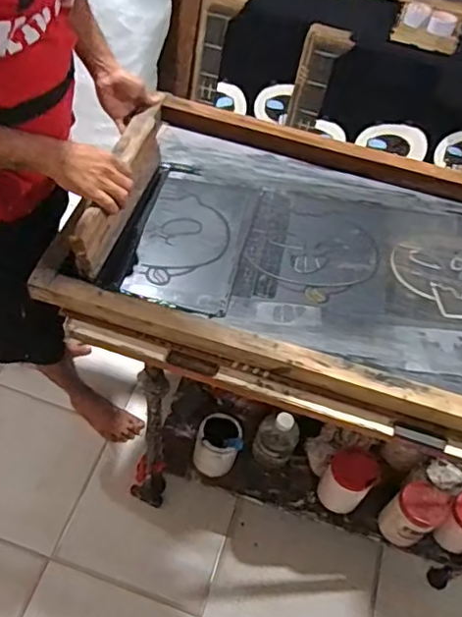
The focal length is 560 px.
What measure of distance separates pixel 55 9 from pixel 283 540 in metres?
1.27

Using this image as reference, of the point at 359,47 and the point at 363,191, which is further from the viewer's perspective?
the point at 359,47

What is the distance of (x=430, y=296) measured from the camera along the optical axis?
3.416 ft

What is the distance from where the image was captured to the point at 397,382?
866 millimetres

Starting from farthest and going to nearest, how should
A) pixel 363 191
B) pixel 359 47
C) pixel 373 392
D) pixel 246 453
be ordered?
pixel 359 47 → pixel 246 453 → pixel 363 191 → pixel 373 392

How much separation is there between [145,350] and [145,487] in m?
0.73

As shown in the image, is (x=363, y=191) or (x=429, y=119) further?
(x=429, y=119)

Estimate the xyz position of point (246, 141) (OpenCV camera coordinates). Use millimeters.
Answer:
(30, -352, 1260)

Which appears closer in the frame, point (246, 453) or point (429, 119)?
point (246, 453)

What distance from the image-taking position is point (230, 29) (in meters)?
2.15

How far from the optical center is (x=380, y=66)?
6.740 ft

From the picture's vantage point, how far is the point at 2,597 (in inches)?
50.06

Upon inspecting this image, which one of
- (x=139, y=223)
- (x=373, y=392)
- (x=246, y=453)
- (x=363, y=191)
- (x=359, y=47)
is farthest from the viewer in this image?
(x=359, y=47)

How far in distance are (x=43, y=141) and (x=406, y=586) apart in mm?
1346

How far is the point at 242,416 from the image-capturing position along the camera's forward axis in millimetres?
1390

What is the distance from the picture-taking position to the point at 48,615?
126.6 centimetres

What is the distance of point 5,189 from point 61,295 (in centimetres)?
22.8

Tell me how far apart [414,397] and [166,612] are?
879 millimetres

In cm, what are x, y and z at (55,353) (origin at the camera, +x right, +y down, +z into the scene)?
(-43.3, 11.5, 135.8)

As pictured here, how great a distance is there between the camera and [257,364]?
873mm

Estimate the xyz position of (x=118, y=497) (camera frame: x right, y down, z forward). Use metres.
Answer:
(-0.305, 0.513, 1.464)

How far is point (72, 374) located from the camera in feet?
4.93

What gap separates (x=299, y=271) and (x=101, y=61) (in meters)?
0.57
